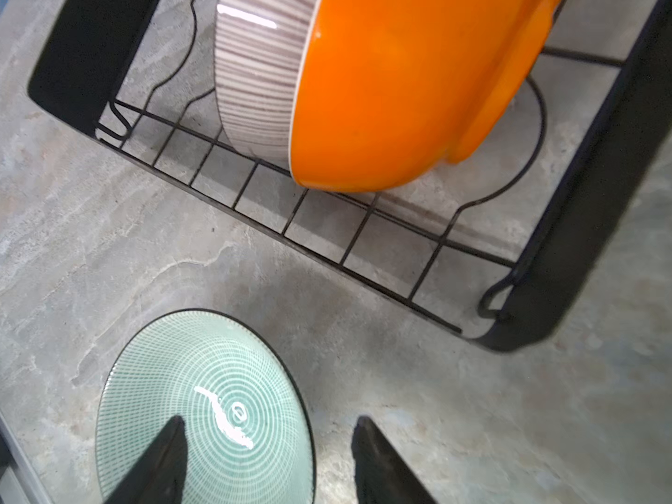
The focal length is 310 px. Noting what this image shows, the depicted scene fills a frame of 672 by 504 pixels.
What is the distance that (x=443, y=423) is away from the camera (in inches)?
6.72

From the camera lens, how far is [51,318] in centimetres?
22.2

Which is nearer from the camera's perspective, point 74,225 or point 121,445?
point 121,445

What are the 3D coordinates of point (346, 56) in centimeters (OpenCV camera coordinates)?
(0.2, -5.4, 9.6)

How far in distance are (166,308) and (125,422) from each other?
0.249ft

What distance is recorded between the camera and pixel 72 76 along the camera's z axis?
182 mm

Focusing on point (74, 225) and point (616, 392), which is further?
point (74, 225)

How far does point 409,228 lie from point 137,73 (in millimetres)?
254

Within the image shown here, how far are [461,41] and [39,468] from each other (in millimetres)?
361

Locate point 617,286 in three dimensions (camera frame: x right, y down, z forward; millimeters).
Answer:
(122, 15, 170)

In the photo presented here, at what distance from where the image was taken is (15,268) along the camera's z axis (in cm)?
23.9

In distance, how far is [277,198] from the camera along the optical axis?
0.20 meters

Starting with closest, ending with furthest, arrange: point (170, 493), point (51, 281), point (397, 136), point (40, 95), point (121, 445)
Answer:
point (170, 493) < point (397, 136) < point (121, 445) < point (40, 95) < point (51, 281)

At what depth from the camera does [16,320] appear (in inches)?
9.02

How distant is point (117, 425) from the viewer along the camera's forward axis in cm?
14.4

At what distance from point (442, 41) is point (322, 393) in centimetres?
16.1

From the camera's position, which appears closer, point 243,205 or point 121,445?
point 121,445

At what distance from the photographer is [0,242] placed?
24.7 cm

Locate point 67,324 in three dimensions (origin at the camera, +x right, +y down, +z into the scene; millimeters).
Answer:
(-221, 56, 219)

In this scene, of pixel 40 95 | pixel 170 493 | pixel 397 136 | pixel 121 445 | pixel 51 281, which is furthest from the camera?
pixel 51 281

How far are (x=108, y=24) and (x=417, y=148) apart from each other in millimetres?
226

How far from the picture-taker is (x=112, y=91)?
210 millimetres

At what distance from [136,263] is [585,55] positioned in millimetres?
291
